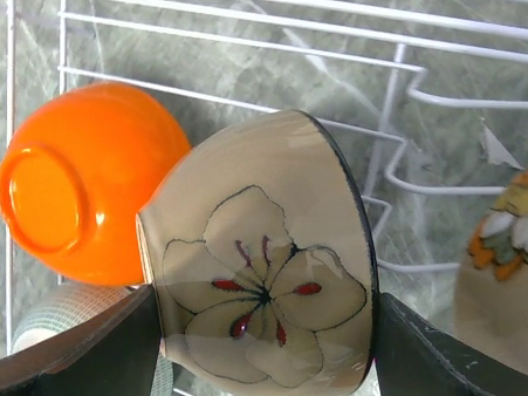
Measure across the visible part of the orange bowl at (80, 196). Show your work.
Real span: about 10.4 cm
Edge pixels: (55, 270), (121, 83)
Span in pixels = sqrt((121 - 55)^2 + (270 - 83)^2) = 198 px
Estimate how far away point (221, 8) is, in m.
0.248
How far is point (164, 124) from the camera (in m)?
0.236
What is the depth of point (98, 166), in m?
0.214
